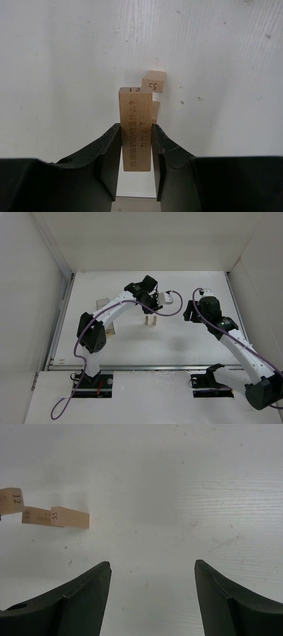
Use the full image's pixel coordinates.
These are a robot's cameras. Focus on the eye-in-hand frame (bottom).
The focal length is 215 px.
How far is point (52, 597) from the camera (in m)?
0.08
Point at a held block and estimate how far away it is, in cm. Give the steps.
Location: (4, 500)
Edges: (1, 489), (5, 514)
Size in the image = sqrt((5 - 1)^2 + (514 - 489)^2) = 25 px
Actual size: about 2.5 cm
Distance from the camera = focal length * actual size / size in the image = 215 * 2.5 / 25 = 21.5 cm
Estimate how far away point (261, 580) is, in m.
0.29
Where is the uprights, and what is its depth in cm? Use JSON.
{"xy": [37, 516], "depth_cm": 31.0}
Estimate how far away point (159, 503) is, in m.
0.33
